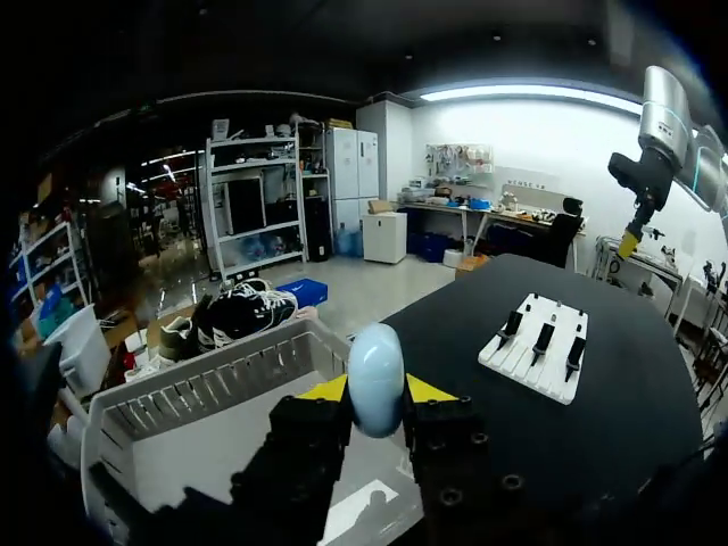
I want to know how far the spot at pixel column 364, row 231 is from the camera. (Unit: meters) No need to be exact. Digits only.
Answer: 3.0
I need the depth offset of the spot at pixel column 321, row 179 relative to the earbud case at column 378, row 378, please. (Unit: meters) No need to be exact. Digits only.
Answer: 3.0
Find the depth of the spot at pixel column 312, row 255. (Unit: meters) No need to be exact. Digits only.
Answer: 3.2
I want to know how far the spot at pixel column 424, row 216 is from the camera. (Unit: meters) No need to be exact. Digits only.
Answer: 3.7
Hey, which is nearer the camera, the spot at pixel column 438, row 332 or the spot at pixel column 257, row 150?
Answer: spot at pixel column 438, row 332
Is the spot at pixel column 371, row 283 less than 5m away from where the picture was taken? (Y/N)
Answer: Y
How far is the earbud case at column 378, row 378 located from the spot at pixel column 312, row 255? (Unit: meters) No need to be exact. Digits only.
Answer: 3.3
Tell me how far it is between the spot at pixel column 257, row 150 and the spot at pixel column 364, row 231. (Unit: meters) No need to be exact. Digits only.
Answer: 1.8
